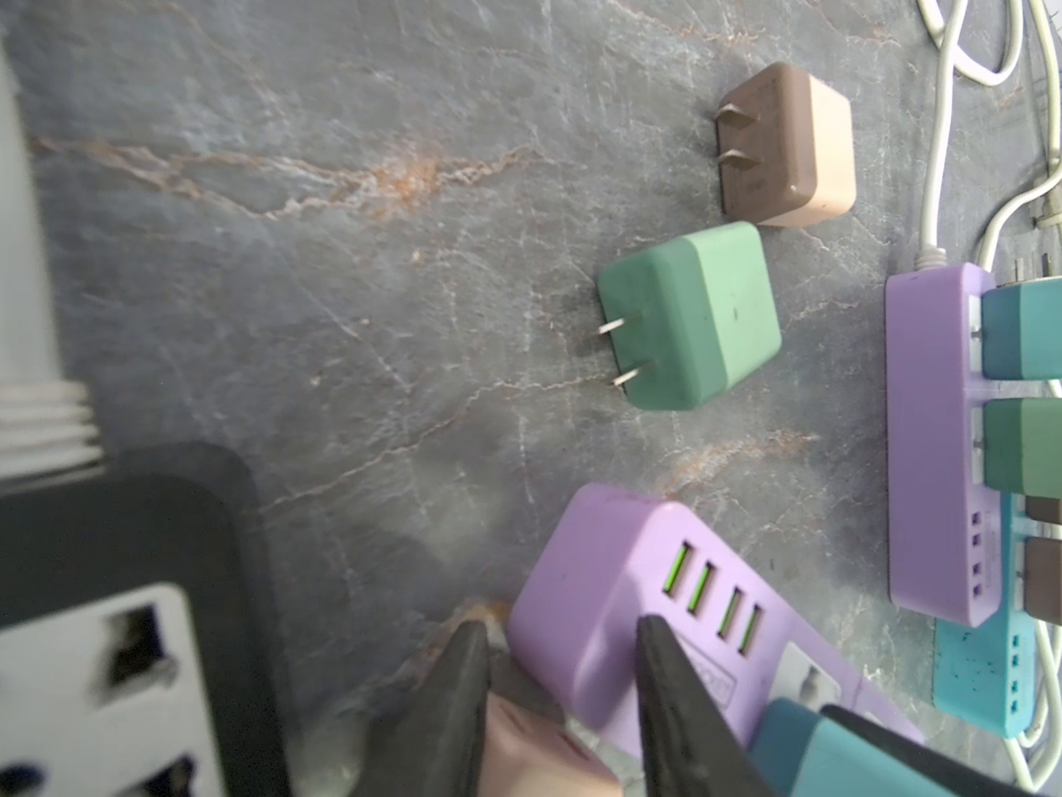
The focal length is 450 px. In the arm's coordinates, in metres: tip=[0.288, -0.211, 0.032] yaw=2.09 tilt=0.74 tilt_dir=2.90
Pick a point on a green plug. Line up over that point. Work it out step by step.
Green plug: at (686, 297)
Going straight down, the gripper lands at: (546, 649)
Error right in the image ≈ 0.037 m
Error up in the image ≈ 0.073 m
Image right, in the arm's axes = (cos(yaw), sin(yaw)) = (cos(2.09), sin(2.09)) = (-0.496, 0.868)
Image up, in the arm's axes = (-sin(yaw), cos(yaw)) = (-0.868, -0.496)
Move = error right * image right + error up * image up = 0.037 * (-0.496, 0.868) + 0.073 * (-0.868, -0.496) = (-0.082, -0.004) m
Goal = tip + move = (0.288, -0.211) + (-0.082, -0.004) = (0.206, -0.215) m
Distance to move = sqrt((-0.082)^2 + (-0.004)^2) = 0.082 m
Lined up to begin with (within 0.02 m)? 0.082 >= 0.02, so no
